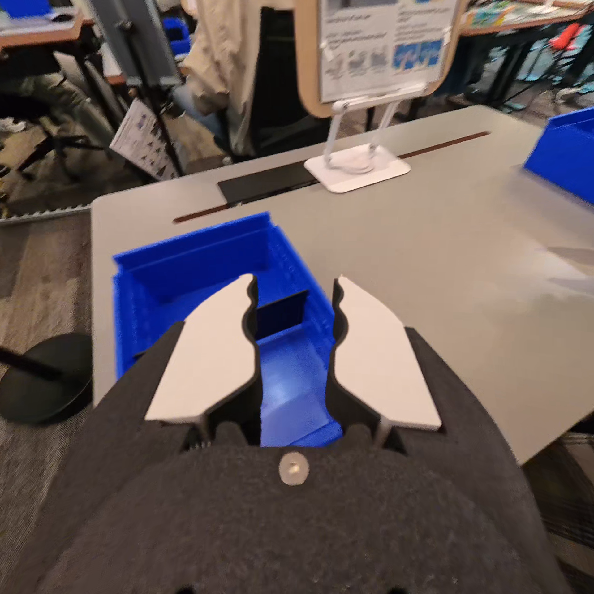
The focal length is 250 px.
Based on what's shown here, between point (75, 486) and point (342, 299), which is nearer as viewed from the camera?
point (75, 486)

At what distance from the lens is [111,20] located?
0.78 metres

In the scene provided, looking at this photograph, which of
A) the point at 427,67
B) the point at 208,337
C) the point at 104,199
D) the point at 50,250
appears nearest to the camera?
the point at 208,337

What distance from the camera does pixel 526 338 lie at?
0.35 metres

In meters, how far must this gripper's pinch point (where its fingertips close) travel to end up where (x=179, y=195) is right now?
0.55

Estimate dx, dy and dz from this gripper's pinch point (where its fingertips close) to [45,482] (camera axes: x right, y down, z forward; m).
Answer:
(-0.879, 0.657, 0.726)

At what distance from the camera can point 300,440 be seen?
10.14 inches

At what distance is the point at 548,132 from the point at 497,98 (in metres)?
3.30

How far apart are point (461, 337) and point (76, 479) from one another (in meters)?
0.41

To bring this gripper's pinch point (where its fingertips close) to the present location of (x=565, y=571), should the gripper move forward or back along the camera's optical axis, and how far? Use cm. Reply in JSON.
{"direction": "forward", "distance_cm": 14.5}

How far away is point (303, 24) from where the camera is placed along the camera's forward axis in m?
0.37

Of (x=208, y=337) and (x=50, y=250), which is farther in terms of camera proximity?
(x=50, y=250)

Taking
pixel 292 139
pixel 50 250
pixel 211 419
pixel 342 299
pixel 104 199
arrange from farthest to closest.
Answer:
1. pixel 50 250
2. pixel 292 139
3. pixel 104 199
4. pixel 342 299
5. pixel 211 419

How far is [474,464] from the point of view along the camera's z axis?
0.05 m

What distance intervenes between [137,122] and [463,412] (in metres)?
1.81

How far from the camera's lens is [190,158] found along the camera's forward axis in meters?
2.12

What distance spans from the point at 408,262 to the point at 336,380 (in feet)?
1.38

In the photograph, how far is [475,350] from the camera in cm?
34.2

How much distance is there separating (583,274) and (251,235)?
55.0 centimetres

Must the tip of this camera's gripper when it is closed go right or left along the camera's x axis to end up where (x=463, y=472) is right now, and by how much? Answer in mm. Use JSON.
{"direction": "right", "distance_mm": 36}

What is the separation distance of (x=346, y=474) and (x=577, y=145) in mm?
804

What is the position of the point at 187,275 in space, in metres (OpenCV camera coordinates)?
(-0.165, -0.033, 0.378)

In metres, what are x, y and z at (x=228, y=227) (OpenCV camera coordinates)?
(-0.097, -0.098, 0.351)

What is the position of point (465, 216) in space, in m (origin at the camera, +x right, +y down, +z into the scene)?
(0.344, -0.166, 0.511)

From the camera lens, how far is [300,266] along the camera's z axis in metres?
0.30

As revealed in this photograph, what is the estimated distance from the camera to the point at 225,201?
55.0 cm

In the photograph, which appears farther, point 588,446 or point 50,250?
point 50,250
